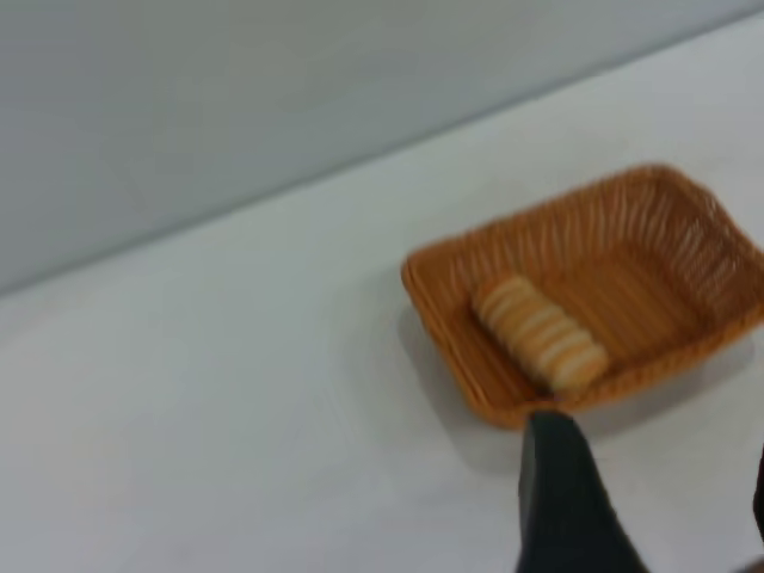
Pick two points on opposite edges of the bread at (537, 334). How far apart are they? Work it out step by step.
Actual span: about 6.3 cm
Opposite edges: (513, 359), (563, 309)
Span in the image = sqrt((563 - 513)^2 + (359 - 309)^2) = 71 px
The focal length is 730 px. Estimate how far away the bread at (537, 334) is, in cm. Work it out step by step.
Depth = focal length * actual span / span in the image = 730 * 6.3 / 71 = 64.8 cm
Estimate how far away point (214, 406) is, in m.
0.680
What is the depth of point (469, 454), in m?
0.633
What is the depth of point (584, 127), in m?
0.878
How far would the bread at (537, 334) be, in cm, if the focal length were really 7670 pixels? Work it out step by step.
Depth = focal length * actual span / span in the image = 7670 * 6.3 / 71 = 680.6 cm
